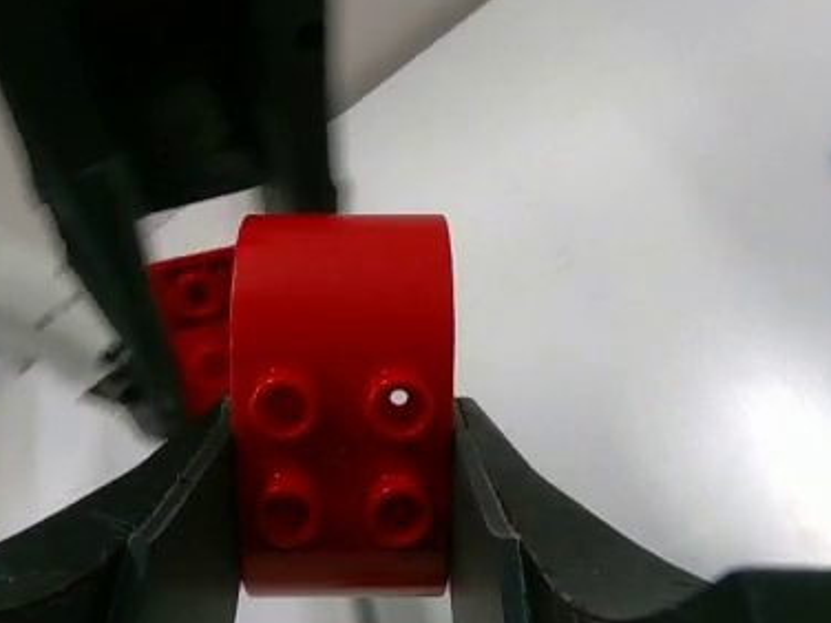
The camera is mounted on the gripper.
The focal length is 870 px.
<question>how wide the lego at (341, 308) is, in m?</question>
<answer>Best guess: 0.031 m.</answer>
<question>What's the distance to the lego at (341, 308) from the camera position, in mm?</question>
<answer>About 123 mm from the camera.</answer>
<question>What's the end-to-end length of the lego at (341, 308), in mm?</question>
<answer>I make the lego at (341, 308) about 56 mm.</answer>
